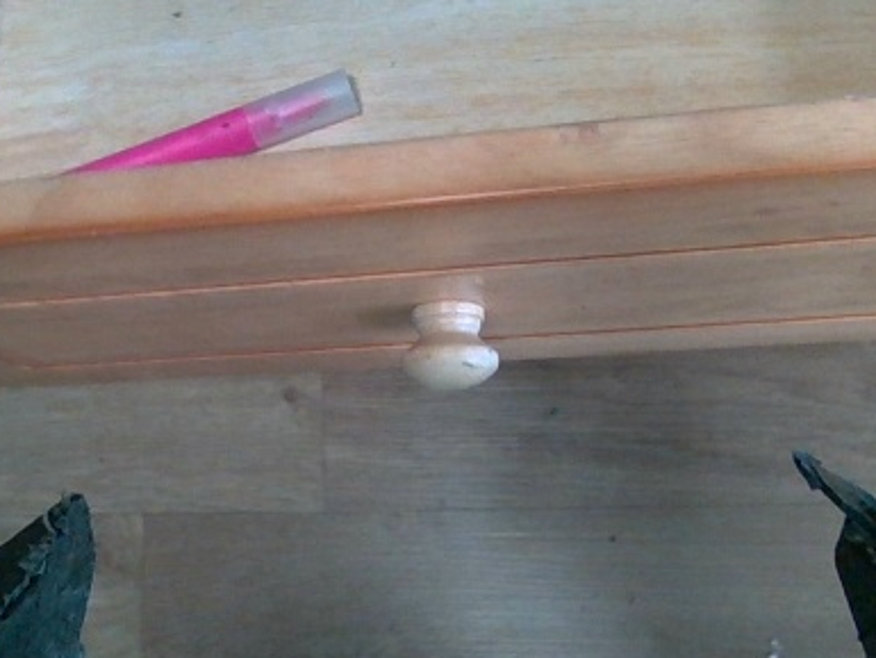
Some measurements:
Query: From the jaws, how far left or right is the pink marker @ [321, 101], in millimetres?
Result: Left: 25 millimetres
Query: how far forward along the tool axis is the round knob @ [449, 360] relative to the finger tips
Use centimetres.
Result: ~11.3 centimetres
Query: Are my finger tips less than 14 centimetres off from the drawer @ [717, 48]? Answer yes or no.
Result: No
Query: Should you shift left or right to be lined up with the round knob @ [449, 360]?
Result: Right
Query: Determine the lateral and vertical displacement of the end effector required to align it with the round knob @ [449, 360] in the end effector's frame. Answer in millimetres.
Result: Right: 11 millimetres, down: 52 millimetres
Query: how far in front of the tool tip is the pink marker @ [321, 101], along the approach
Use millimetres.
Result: ~208 millimetres
